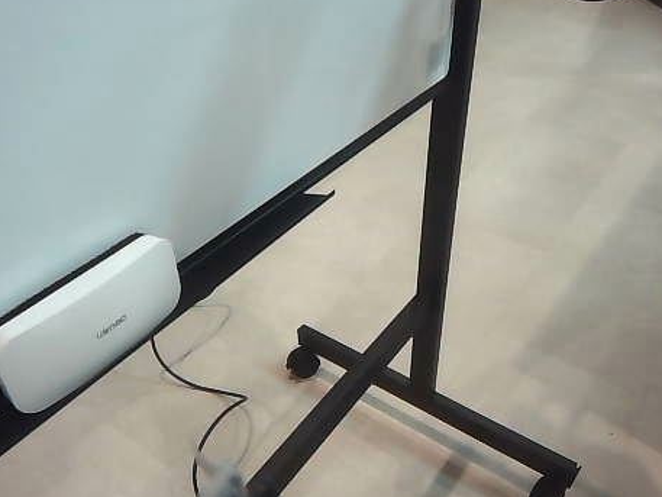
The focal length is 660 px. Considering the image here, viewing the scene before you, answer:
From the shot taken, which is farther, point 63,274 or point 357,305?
point 357,305

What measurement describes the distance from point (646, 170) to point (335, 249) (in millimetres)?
906

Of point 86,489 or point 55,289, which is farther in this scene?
point 86,489

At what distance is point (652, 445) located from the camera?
114.1 cm

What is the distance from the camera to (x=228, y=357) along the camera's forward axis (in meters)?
1.34

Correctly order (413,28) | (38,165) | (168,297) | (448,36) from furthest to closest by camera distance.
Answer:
(448,36)
(413,28)
(168,297)
(38,165)

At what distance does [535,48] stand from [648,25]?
0.52m

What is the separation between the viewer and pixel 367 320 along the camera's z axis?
1.41 meters

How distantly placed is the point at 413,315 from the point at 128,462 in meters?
0.58

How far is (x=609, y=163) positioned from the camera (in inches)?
73.63

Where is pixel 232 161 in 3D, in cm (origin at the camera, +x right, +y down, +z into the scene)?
(-7.5, -6.6, 49.6)

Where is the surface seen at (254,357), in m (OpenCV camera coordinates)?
(-0.156, 0.221, 1.334)

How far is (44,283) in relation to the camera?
1.284ft

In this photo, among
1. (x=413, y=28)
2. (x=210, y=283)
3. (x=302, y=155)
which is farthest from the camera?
(x=413, y=28)

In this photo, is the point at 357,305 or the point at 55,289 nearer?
the point at 55,289

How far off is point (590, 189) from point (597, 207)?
8.8 centimetres

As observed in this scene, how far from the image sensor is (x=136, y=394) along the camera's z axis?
126.7cm

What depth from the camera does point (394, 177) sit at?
73.22 inches

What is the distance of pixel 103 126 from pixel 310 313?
1066 mm

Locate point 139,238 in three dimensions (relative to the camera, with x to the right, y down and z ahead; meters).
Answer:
(-0.126, -0.007, 0.430)

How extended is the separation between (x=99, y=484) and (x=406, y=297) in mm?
720

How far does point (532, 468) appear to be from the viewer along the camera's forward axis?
1033 mm

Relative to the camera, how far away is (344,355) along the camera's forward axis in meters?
1.20
